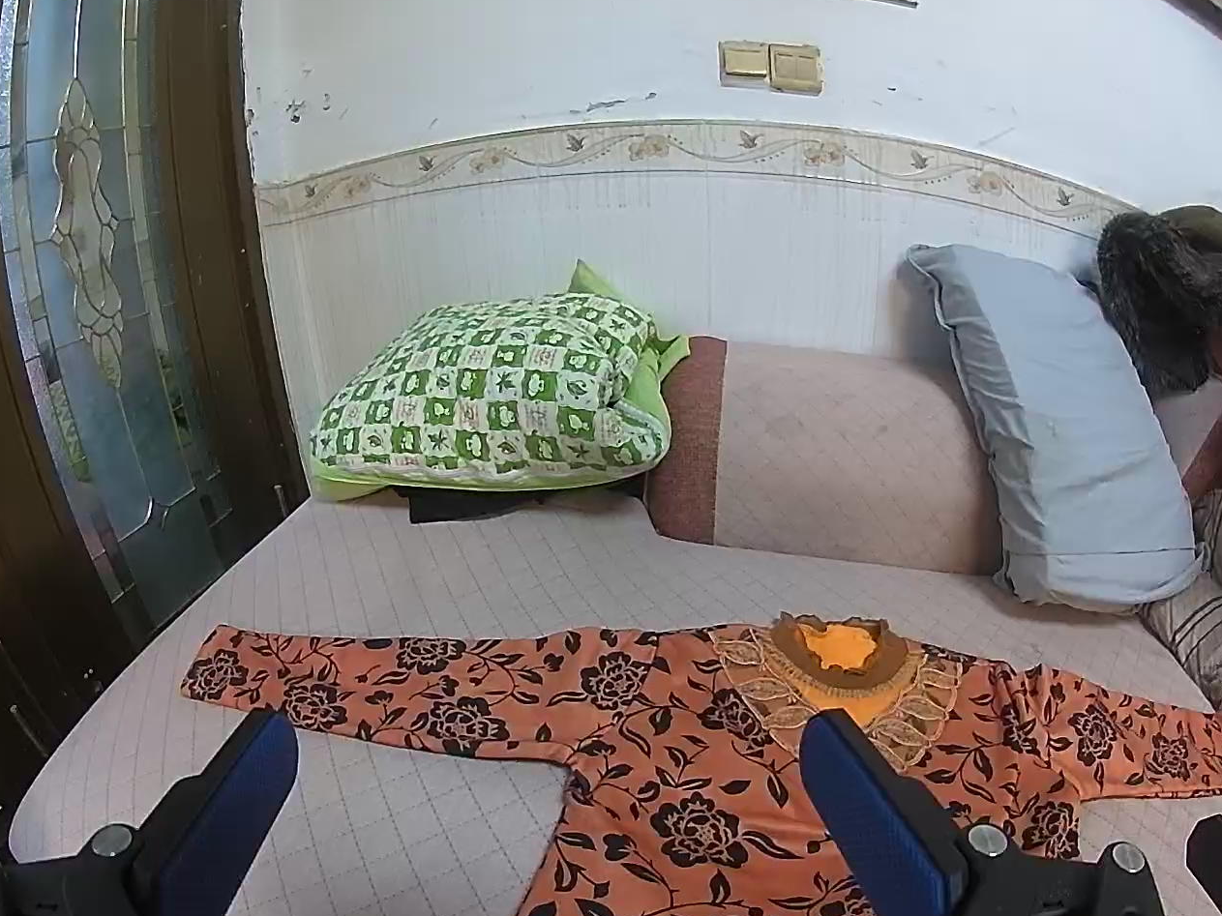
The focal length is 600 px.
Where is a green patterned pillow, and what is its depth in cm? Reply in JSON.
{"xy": [490, 394], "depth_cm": 70.8}
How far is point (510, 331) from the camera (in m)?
0.74
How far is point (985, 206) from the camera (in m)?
0.68
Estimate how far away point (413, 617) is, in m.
0.65
